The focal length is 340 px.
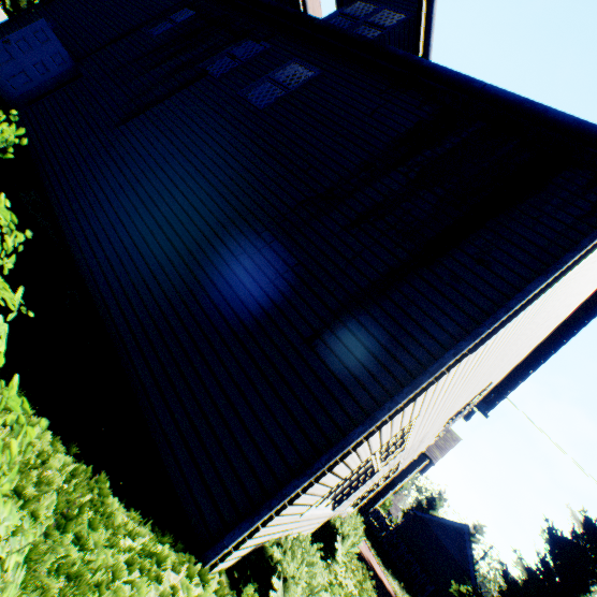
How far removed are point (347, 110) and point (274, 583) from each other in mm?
7357

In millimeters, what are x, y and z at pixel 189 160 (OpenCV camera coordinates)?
(-2100, -2649, 6860)

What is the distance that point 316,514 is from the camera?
5225 millimetres

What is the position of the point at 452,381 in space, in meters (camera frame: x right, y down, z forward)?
(2.03, 1.10, 4.41)

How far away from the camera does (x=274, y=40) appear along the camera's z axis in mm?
8727

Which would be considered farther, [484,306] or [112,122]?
[112,122]

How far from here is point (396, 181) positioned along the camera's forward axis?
536cm

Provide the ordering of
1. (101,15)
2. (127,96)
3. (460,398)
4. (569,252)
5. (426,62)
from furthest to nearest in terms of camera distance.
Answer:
(101,15), (127,96), (460,398), (426,62), (569,252)

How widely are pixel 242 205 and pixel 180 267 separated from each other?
57.4 inches

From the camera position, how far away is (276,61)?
8.15 meters

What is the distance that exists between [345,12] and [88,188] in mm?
7873

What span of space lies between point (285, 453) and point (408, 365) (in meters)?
1.68

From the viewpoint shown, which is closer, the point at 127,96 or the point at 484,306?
the point at 484,306

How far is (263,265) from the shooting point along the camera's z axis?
200 inches

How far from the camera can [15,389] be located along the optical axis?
935 millimetres

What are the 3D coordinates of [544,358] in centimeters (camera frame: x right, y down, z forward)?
(798, 195, 1081)

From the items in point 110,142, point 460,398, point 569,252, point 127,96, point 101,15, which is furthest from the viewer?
point 101,15

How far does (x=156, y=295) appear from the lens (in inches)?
206

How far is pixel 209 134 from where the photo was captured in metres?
7.18

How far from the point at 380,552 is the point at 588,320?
20.5 meters

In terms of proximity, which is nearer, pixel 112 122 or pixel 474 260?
pixel 474 260

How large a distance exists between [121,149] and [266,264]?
495 centimetres

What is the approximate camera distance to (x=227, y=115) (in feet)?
24.3
